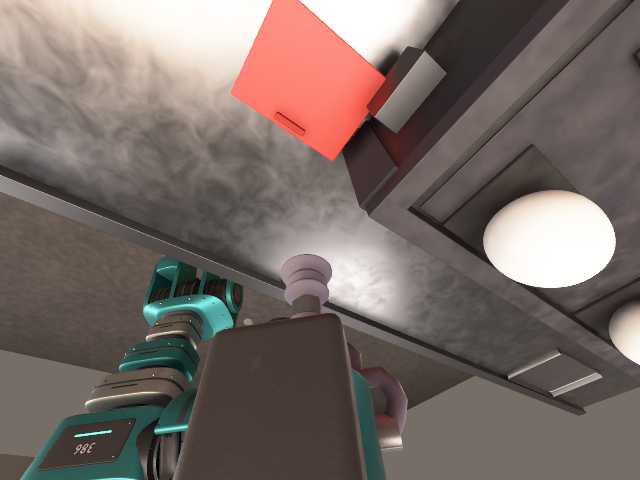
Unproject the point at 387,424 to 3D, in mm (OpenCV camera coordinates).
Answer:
(19, 51, 77)

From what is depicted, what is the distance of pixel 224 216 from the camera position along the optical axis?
59.7 cm

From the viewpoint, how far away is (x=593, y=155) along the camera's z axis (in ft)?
1.084

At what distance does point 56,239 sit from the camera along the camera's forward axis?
65.02 inches

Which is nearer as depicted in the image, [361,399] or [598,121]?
[361,399]

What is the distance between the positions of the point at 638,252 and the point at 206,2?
74.7 cm

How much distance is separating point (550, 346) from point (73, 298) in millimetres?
2763

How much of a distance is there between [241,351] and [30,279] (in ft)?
8.569

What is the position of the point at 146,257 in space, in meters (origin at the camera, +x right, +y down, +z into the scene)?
(-1.109, 0.112, 1.772)

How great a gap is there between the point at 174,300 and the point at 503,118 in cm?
82.2

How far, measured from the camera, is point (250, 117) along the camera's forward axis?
477 millimetres

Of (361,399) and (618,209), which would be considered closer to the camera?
(361,399)

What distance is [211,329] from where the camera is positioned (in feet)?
2.658

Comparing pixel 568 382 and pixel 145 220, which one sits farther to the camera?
pixel 568 382

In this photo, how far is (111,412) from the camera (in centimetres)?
51.0

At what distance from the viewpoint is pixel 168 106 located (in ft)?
1.508

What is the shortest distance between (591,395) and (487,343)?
2.829 feet

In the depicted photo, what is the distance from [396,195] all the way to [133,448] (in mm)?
572

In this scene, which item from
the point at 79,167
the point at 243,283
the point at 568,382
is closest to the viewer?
the point at 79,167

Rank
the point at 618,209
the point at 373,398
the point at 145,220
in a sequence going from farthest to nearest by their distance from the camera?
the point at 373,398 → the point at 145,220 → the point at 618,209

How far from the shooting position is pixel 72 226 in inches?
63.06

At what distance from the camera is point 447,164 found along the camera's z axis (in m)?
0.307

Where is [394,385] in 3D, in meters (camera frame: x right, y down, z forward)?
(0.023, 0.045, 0.086)
